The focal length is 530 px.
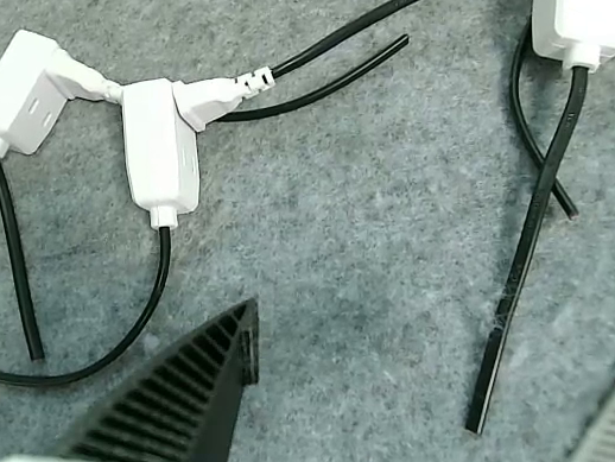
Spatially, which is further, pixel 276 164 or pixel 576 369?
pixel 276 164

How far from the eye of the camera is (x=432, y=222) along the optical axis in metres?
0.194

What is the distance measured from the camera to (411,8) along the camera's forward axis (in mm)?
226

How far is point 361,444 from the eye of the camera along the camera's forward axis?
174 millimetres

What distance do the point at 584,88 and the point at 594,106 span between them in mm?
15

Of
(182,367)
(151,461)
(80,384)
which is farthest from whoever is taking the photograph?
(80,384)

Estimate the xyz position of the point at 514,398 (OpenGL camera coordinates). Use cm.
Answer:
(6.4, -5.2, -17.1)

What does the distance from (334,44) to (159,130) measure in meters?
0.082

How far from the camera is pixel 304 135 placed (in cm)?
21.6

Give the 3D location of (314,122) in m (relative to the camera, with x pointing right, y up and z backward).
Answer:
(0.003, 0.044, -0.217)

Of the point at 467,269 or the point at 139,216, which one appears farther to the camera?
the point at 139,216

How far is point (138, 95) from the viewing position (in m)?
0.199

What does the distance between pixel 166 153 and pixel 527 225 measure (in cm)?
12.7

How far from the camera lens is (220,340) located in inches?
4.66

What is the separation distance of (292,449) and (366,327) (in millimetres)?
47

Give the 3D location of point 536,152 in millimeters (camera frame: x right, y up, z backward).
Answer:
(79, 27, -191)

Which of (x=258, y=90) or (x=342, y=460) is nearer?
(x=342, y=460)

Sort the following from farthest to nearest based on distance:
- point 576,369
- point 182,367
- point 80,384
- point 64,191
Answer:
point 64,191, point 80,384, point 576,369, point 182,367

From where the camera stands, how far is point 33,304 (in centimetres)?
21.5

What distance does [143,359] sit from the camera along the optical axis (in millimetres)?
199

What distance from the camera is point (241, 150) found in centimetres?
21.9

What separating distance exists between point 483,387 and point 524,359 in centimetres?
1.6

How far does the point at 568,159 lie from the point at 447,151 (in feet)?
0.133
